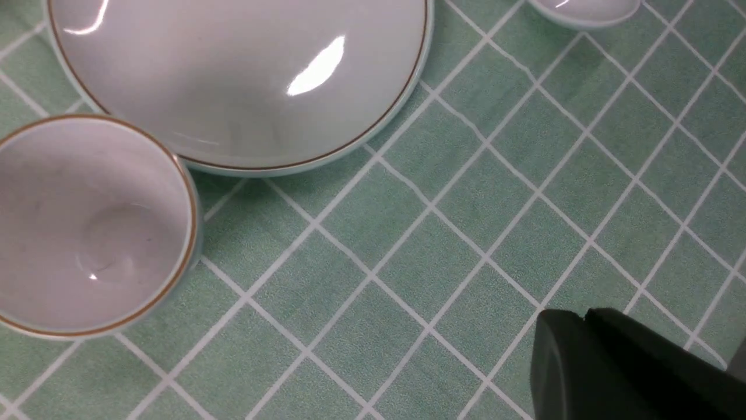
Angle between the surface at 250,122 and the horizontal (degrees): 6 deg
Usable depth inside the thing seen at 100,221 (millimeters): 71mm
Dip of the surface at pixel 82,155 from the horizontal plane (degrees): 81 deg
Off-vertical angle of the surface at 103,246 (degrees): 83 deg
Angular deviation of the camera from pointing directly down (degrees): 16 deg
